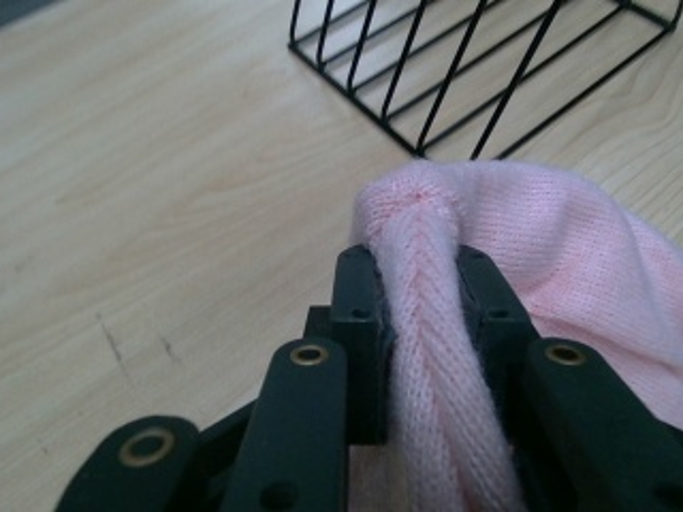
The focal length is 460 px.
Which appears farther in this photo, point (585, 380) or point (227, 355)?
point (227, 355)

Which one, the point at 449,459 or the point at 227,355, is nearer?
the point at 449,459

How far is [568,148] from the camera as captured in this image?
0.815 feet

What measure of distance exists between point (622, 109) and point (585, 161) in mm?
46

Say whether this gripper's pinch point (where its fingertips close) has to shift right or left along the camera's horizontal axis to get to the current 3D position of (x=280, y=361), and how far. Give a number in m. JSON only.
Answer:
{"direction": "left", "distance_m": 0.024}

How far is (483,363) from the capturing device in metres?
0.08

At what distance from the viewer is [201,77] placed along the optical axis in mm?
307

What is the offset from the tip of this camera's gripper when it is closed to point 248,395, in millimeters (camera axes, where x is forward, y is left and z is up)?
(93, 56, -54)

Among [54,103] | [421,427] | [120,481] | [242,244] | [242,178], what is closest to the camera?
[120,481]

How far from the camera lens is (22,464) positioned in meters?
0.20

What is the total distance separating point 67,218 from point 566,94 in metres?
0.30

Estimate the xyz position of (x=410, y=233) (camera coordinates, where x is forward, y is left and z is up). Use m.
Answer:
(0.097, -0.015, 0.005)

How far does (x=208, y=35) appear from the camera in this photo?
1.073 feet

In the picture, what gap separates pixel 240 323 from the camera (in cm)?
22.3

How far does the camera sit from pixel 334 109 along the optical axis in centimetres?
28.1

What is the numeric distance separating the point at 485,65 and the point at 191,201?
0.20 metres

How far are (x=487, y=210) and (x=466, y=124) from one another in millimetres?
155

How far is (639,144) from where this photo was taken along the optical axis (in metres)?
0.24

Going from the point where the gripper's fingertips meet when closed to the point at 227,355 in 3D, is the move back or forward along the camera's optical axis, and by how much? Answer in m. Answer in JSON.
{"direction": "forward", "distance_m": 0.103}

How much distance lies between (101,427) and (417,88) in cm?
24.5

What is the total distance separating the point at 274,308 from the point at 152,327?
0.06 meters

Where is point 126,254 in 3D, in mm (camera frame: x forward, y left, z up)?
(248, 112, 1)

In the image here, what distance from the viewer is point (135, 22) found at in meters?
0.34

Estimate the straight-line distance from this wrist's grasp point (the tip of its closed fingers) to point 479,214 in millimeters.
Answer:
31

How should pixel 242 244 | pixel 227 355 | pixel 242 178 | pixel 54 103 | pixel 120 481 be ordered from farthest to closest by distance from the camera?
pixel 54 103 → pixel 242 178 → pixel 242 244 → pixel 227 355 → pixel 120 481

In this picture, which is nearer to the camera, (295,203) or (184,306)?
(184,306)

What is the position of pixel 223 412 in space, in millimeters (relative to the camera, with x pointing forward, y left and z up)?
(204, 51, -68)
